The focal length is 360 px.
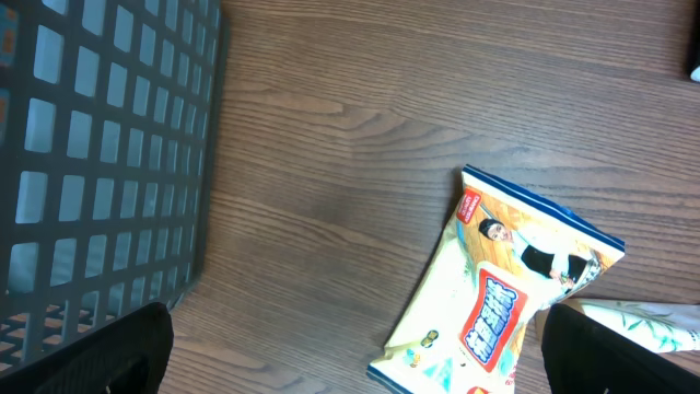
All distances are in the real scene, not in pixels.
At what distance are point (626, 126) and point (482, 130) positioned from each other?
0.129m

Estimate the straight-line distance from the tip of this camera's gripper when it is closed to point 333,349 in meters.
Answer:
0.295

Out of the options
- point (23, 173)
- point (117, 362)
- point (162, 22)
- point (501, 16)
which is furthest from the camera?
point (501, 16)

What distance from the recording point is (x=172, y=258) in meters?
0.312

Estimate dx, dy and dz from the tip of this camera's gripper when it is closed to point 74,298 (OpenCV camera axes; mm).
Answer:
(-164, 26, 114)

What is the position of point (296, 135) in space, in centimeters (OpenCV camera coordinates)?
(-5.7, -6.6, 37.7)

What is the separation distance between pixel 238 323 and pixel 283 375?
0.073m

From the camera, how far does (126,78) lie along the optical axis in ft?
0.756

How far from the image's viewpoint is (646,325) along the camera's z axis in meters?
0.310

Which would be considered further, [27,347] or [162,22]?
[162,22]

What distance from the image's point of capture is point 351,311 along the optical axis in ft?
1.185

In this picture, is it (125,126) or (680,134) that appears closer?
(125,126)

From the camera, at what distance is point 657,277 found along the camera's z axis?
31.9cm

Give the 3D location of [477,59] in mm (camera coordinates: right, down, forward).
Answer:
(125, -137, 350)

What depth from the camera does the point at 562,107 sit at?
13.24 inches

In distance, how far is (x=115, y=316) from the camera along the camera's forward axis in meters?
0.246

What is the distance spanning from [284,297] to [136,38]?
0.860ft

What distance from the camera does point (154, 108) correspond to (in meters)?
0.264

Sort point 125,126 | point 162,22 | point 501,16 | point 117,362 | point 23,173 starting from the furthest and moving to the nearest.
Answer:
point 501,16
point 162,22
point 125,126
point 23,173
point 117,362

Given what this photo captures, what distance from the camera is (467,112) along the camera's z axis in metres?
0.350

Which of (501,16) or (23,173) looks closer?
(23,173)

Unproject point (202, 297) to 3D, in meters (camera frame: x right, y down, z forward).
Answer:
(-0.162, 0.109, 0.387)

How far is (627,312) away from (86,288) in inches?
16.97

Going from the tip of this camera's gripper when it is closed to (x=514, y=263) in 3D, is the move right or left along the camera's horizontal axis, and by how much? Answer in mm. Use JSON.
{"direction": "right", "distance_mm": 131}

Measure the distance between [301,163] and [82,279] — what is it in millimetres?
214

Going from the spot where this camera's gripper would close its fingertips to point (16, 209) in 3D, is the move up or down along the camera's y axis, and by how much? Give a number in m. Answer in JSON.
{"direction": "up", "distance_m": 0.028}

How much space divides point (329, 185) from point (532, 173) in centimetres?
19.8
